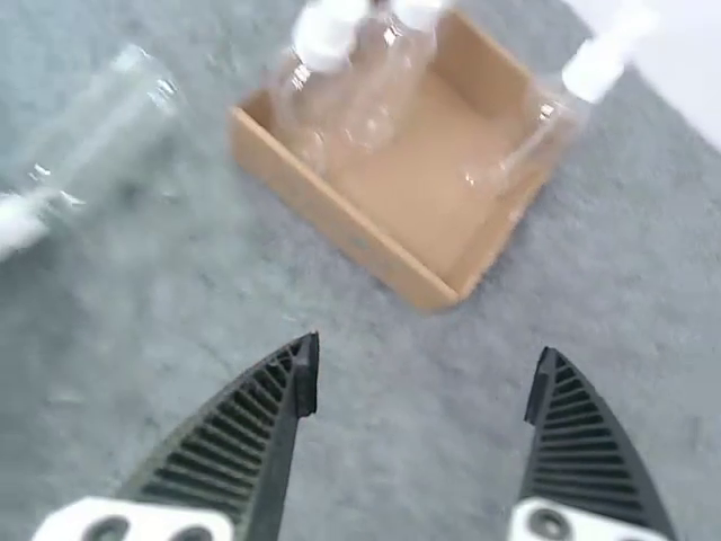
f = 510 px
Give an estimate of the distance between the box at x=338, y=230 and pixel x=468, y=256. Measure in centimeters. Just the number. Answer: 8.4
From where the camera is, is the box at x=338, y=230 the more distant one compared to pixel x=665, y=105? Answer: no
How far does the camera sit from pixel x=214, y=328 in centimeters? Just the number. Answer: 28.8
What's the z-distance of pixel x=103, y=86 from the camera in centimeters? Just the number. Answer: 30.7
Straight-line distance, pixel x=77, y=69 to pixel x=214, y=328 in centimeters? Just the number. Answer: 17.8
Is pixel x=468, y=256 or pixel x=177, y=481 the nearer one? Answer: pixel x=177, y=481
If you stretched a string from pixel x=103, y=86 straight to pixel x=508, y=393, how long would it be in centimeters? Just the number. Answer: 31.2
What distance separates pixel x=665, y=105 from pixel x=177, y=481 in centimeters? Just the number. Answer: 46.2
